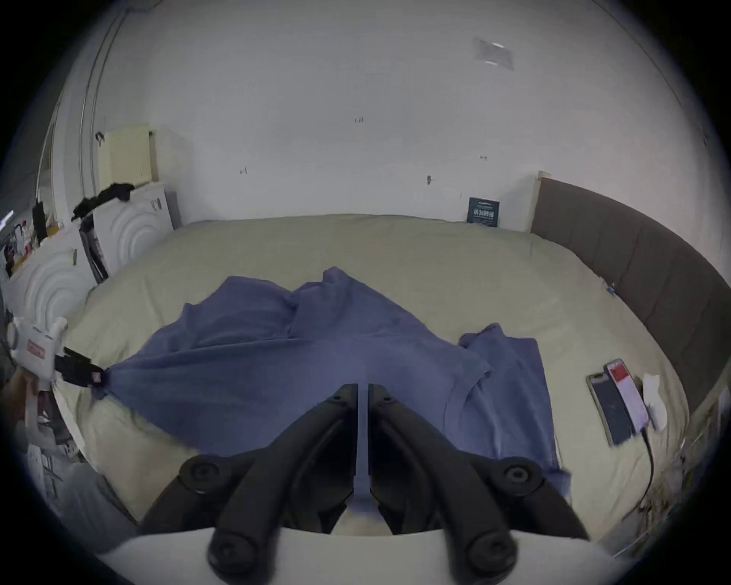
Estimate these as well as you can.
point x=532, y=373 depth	9.7 in
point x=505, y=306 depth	14.7 in
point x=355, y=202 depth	39.4 in
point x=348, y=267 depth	19.6 in
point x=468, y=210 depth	37.9 in
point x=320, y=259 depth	20.9 in
